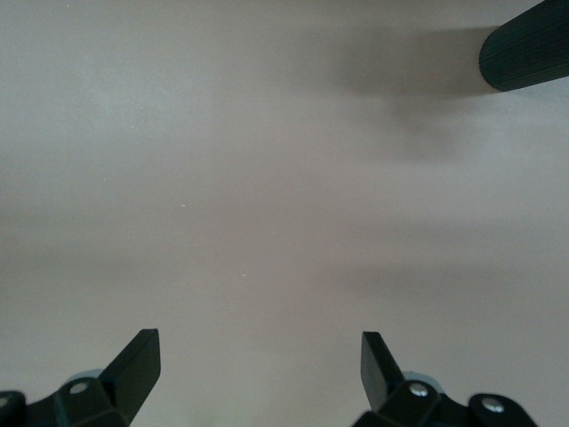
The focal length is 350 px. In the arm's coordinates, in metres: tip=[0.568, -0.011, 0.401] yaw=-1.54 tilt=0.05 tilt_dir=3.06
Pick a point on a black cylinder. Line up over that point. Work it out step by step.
Black cylinder: at (524, 53)
Spot straight below the gripper: (278, 211)
Offset right in the picture: about 0.293 m
Offset up in the picture: about 0.203 m
Picture right, in the arm's axes = (cos(yaw), sin(yaw)) = (cos(-1.54), sin(-1.54)) = (0.031, -1.000)
Picture up, in the arm's axes = (-sin(yaw), cos(yaw)) = (1.000, 0.031)
Move = offset right * picture right + offset up * picture up = 0.293 * (0.031, -1.000) + 0.203 * (1.000, 0.031) = (0.212, -0.287) m
Target = tip + move = (0.568, -0.011) + (0.212, -0.287) = (0.780, -0.298) m
Distance to move = sqrt(0.212^2 + (-0.287)^2) = 0.357 m
Lined up already (within 0.02 m)? 0.357 >= 0.02, so no
